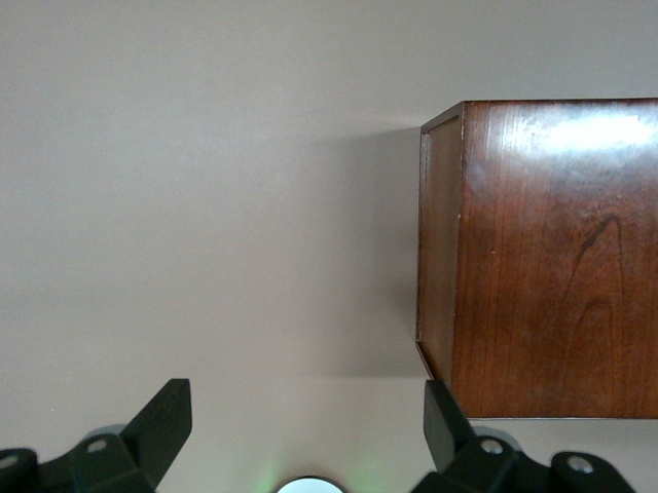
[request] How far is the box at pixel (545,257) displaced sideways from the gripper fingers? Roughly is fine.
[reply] 23 centimeters to the right, more or less.
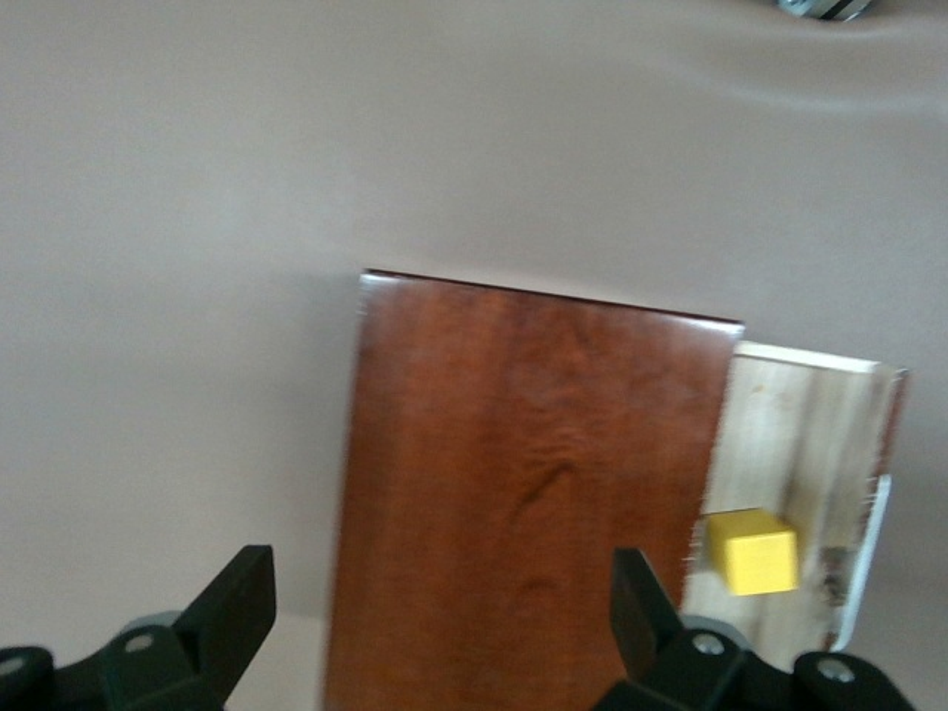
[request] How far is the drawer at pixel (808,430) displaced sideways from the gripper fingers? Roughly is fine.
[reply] 29 centimeters to the right, more or less.
